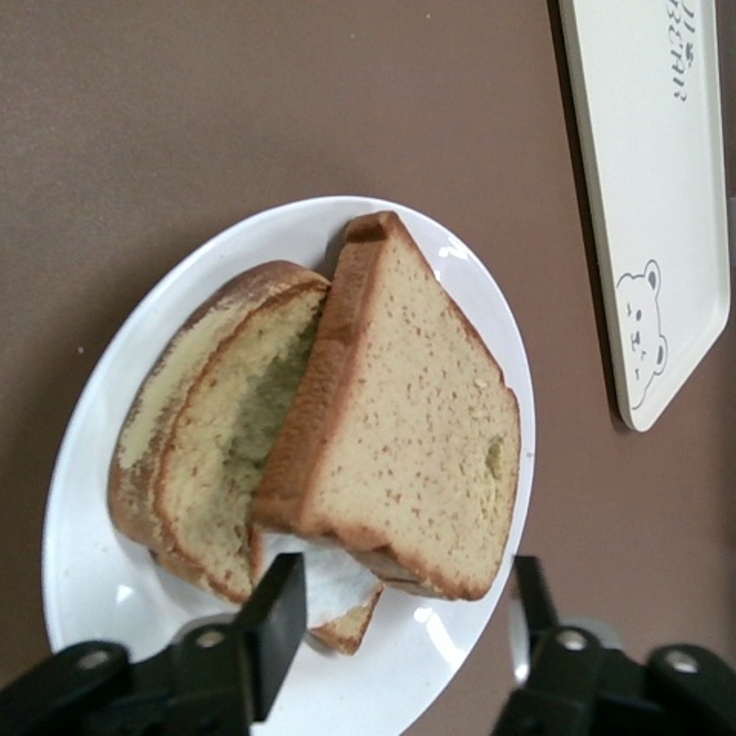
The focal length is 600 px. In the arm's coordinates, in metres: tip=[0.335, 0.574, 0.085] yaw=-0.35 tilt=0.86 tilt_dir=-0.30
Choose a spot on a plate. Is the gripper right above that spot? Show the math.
Plate: at (105, 591)
Where the gripper would land: (327, 553)
Gap right in the picture ≈ -0.055 m
Gap up in the picture ≈ -0.002 m
Picture right, in the arm's axes = (cos(yaw), sin(yaw)) = (cos(-0.35), sin(-0.35)) = (0.939, -0.343)
Picture up, in the arm's axes = (-sin(yaw), cos(yaw)) = (0.343, 0.939)
Move = gap right · picture right + gap up · picture up = -0.055 · (0.939, -0.343) + (-0.002) · (0.343, 0.939) = (-0.052, 0.017) m
New position = tip + move = (0.335, 0.574) + (-0.052, 0.017) = (0.283, 0.591) m
Length of the move = √((-0.052)² + 0.017²) = 0.055 m
Lined up (within 0.02 m)? 0.055 ≥ 0.02, so no
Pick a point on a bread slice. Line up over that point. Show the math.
Bread slice: at (394, 459)
Where the gripper would land: (327, 553)
Gap right in the picture ≈ 0.030 m
Gap up in the picture ≈ 0.025 m
Picture right, in the arm's axes = (cos(yaw), sin(yaw)) = (cos(-0.35), sin(-0.35)) = (0.939, -0.343)
Picture up, in the arm's axes = (-sin(yaw), cos(yaw)) = (0.343, 0.939)
Move = gap right · picture right + gap up · picture up = 0.030 · (0.939, -0.343) + 0.025 · (0.343, 0.939) = (0.037, 0.013) m
New position = tip + move = (0.335, 0.574) + (0.037, 0.013) = (0.372, 0.587) m
Length of the move = √(0.037² + 0.013²) = 0.039 m
Lined up to begin with (within 0.02 m)? 0.039 ≥ 0.02, so no
